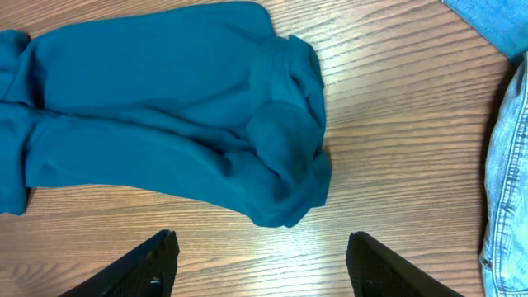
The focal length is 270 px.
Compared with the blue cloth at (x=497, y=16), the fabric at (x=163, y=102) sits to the left in the photo.
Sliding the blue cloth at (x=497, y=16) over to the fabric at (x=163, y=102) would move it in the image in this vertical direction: down.
